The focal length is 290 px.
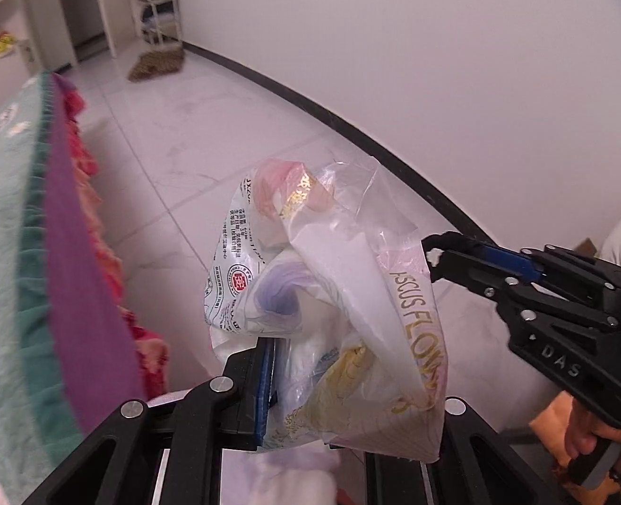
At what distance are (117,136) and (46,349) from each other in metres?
1.37

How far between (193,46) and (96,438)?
249.6 cm

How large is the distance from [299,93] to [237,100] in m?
0.33

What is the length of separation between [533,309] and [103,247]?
690 mm

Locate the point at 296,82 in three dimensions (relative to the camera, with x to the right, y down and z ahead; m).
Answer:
(-0.054, -0.819, 1.227)

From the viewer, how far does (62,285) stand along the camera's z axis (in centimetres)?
25.2

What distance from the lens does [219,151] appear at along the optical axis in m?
1.09

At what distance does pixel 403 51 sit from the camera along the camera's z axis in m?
0.76

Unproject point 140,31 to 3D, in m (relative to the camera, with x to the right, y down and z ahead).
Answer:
(-1.918, -2.630, 2.215)

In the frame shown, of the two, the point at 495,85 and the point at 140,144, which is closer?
the point at 495,85

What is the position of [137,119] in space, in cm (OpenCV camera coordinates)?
(-89.1, -70.7, 121.1)

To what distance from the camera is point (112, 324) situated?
32.8cm

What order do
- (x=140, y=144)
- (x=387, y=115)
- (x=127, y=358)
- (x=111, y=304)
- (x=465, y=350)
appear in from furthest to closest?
(x=140, y=144) → (x=387, y=115) → (x=465, y=350) → (x=111, y=304) → (x=127, y=358)

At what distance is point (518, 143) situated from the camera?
651mm

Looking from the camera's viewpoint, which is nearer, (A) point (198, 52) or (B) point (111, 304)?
(B) point (111, 304)

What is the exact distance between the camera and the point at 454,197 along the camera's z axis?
0.95m

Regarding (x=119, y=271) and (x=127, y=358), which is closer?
(x=127, y=358)

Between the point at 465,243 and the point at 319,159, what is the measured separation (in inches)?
39.98

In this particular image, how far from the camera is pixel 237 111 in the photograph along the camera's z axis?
1.26 meters

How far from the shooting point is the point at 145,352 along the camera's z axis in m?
0.41

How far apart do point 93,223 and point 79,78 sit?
254.3cm

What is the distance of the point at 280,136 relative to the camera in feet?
3.82

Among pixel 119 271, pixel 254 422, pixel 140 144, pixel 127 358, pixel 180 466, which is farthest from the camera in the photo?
pixel 140 144
